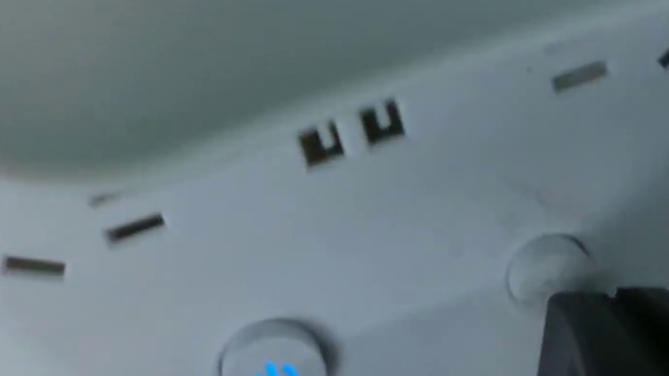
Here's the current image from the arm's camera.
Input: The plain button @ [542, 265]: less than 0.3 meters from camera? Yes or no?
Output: Yes
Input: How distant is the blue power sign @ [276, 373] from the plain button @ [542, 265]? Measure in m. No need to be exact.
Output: About 0.04 meters
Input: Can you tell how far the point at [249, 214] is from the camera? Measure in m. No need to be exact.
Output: About 0.12 meters
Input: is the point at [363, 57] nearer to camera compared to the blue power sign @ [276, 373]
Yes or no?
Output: Yes
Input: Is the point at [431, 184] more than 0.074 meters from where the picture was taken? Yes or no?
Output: Yes
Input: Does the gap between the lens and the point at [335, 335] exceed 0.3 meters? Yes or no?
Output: No
